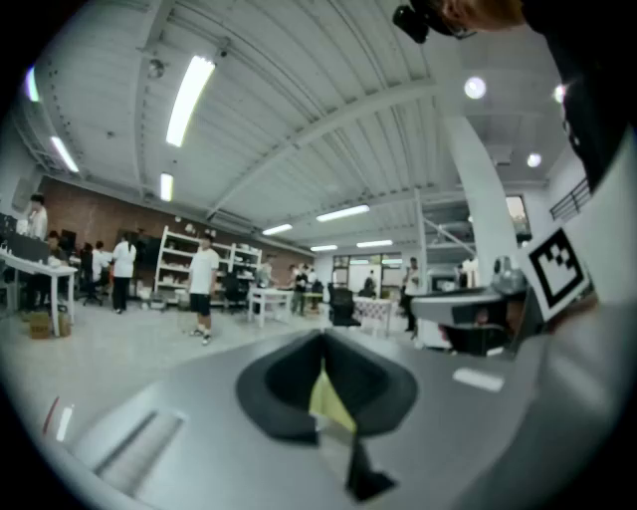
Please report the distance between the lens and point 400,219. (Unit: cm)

around 373.4 centimeters

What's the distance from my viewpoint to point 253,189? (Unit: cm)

around 285.6 centimeters

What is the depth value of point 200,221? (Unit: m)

around 3.713 meters

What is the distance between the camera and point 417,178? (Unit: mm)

around 2125 millimeters

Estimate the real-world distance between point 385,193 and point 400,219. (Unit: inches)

around 54.4 inches

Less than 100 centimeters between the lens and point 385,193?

no

